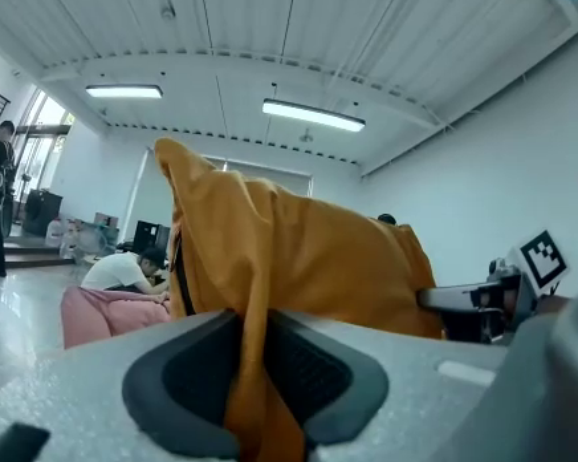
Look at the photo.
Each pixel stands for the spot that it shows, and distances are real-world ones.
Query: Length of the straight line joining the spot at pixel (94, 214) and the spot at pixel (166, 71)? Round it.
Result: 336 centimetres
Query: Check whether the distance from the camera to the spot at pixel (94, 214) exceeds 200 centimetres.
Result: yes
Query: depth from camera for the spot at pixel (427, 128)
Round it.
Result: 232 centimetres
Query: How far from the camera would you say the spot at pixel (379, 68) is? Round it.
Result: 166 centimetres
